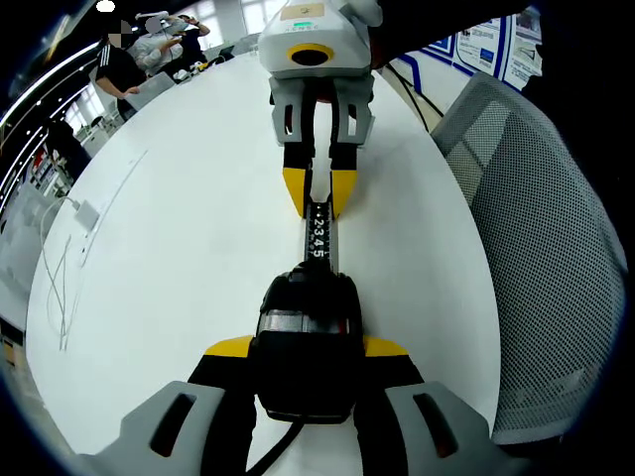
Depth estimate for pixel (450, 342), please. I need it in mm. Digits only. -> 134
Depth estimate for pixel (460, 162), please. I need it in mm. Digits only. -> 242
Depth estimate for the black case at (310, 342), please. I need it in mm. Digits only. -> 65
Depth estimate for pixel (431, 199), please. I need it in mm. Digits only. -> 207
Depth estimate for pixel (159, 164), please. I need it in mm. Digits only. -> 298
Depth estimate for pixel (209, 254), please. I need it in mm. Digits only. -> 190
